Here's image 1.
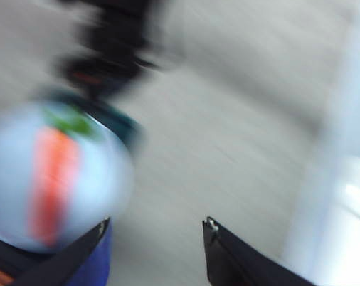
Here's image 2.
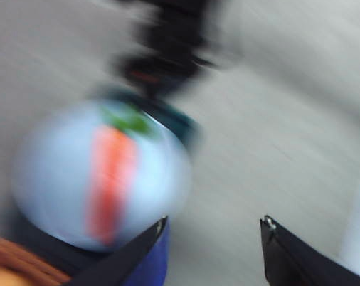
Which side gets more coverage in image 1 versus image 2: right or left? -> right
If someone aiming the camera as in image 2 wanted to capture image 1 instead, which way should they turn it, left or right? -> right
